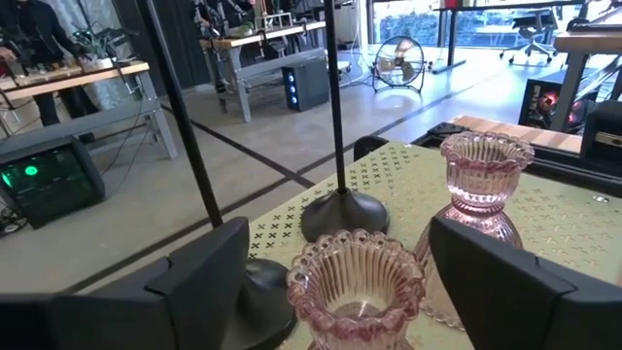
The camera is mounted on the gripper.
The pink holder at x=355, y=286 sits 18 mm from the gripper's fingertips.
